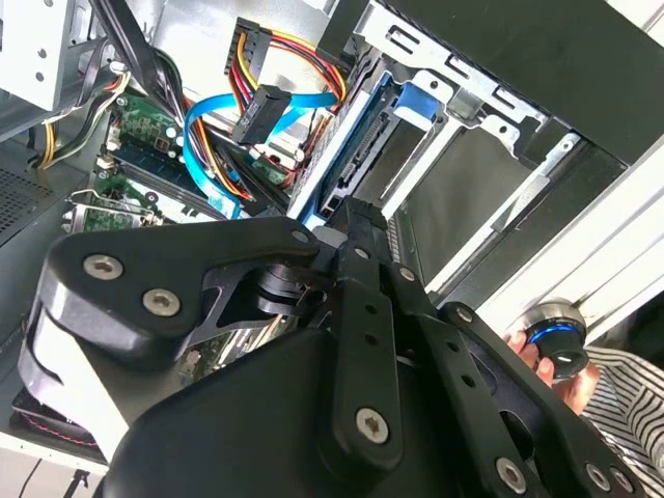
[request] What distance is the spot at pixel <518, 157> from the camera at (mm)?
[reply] 179 millimeters
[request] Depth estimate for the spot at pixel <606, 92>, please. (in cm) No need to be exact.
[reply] 15 centimeters
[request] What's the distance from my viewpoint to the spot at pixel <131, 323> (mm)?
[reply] 64 millimeters
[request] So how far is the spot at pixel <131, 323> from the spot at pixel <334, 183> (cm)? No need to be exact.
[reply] 15 centimeters
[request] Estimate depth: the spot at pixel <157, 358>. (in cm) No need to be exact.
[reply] 7 centimeters
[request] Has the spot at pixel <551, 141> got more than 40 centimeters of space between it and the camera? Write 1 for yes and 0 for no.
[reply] 0
